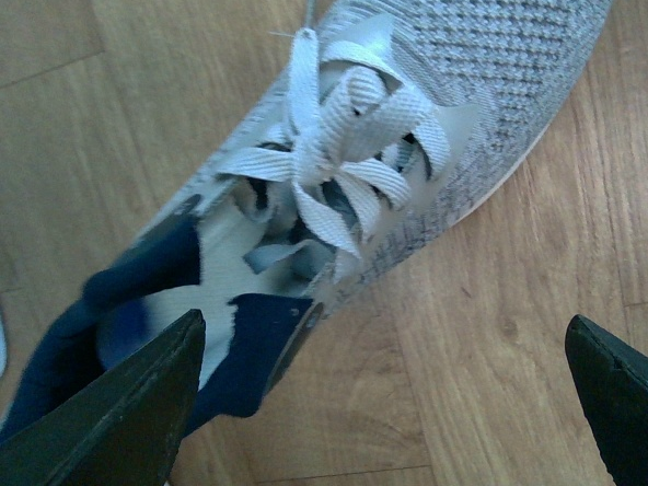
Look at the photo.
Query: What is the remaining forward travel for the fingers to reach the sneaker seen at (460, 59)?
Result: Approx. 0.06 metres.
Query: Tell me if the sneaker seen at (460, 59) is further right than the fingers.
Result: yes
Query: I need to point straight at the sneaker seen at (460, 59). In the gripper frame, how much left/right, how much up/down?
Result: Right 0.02 metres, up 0.05 metres.
